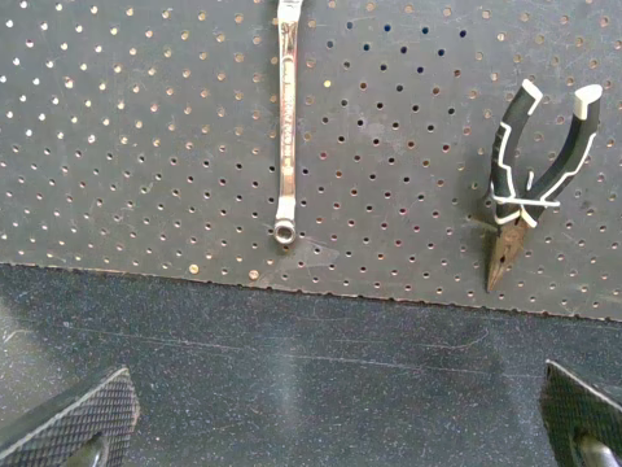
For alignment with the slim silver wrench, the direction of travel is left.
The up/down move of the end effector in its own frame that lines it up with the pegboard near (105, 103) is twenty-one millimetres up.
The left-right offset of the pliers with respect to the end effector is one hundred nineteen millimetres right.
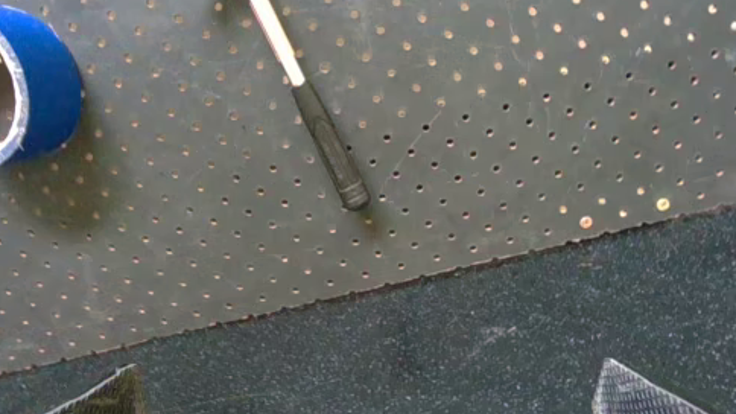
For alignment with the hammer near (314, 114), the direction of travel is left.
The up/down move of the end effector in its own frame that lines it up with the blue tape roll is twenty-five millimetres up.
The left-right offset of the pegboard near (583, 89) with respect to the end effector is one hundred twenty-seven millimetres right.
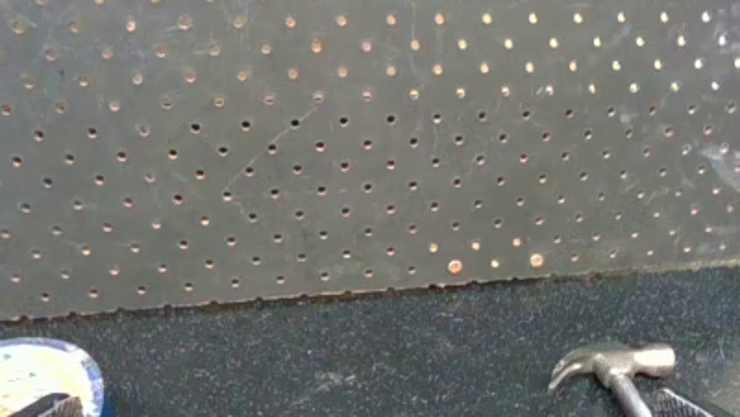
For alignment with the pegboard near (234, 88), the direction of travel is left.
